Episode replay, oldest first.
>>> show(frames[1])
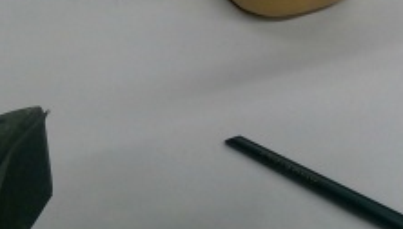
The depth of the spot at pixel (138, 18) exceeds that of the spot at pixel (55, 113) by 3.5 cm.
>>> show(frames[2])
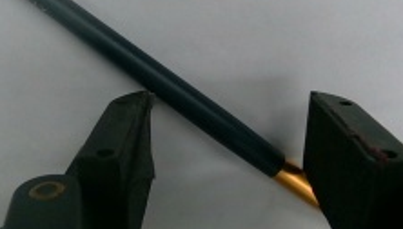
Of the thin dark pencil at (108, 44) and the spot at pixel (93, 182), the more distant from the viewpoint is the thin dark pencil at (108, 44).
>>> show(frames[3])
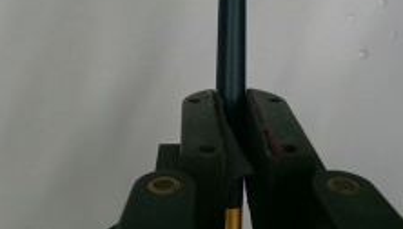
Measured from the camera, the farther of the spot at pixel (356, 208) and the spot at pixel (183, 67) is the spot at pixel (183, 67).
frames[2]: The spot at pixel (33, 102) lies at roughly 10.0 cm from the camera.
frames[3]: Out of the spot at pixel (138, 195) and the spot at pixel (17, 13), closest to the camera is the spot at pixel (138, 195).
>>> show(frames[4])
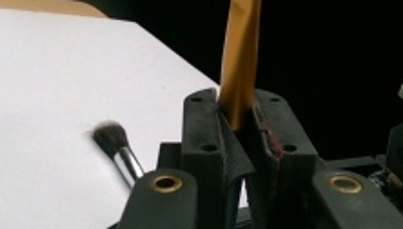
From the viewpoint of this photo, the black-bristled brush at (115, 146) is 30.1 cm away.
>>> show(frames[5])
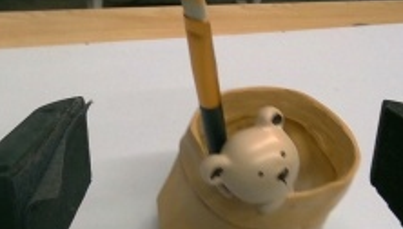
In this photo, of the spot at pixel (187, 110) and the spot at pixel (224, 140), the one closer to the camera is the spot at pixel (224, 140).
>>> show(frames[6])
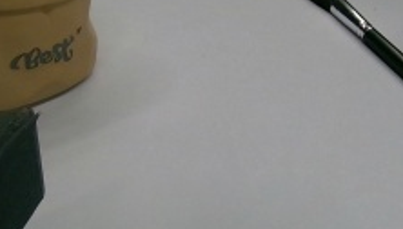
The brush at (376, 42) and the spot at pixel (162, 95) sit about 17.6 cm from each other.
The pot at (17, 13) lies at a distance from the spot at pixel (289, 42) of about 19.7 cm.
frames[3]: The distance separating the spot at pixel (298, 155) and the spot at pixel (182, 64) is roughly 9.4 cm.
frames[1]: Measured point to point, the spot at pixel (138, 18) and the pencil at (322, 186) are 11.9 cm apart.
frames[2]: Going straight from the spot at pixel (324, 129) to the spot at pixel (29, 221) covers 5.9 cm.
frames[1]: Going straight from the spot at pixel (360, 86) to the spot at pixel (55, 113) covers 13.7 cm.
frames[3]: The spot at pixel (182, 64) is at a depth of 16.1 cm.
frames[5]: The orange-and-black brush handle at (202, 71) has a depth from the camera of 11.4 cm.
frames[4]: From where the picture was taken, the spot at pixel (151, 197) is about 6.7 cm away.
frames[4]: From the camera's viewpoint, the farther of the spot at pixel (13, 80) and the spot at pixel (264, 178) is the spot at pixel (13, 80).
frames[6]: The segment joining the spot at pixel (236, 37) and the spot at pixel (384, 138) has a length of 12.4 cm.
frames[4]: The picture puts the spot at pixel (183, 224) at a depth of 6.1 cm.
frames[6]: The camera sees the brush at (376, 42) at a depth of 30.1 cm.
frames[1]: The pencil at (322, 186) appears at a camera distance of 15.3 cm.
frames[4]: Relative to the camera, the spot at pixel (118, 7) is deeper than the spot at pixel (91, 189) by 132.0 cm.
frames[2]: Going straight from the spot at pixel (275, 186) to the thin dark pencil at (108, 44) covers 6.1 cm.
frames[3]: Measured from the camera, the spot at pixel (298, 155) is 7.6 cm away.
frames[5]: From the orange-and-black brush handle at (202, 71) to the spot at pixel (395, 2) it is 56.3 cm.
